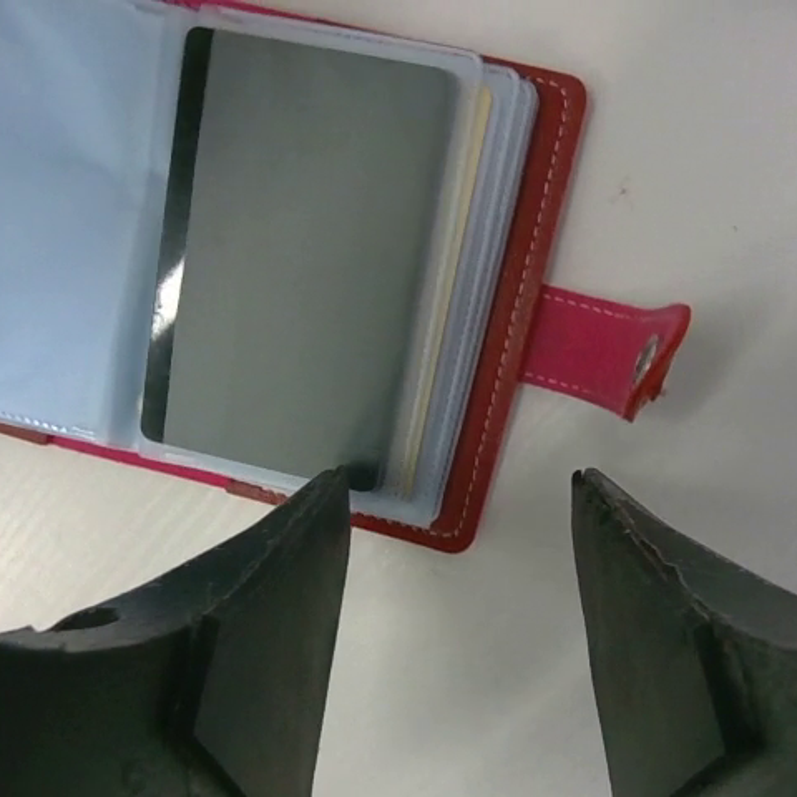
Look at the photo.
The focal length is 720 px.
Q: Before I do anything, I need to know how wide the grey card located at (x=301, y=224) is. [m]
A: Approximately 0.057 metres.
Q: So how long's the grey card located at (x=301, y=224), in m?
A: Approximately 0.089 metres.
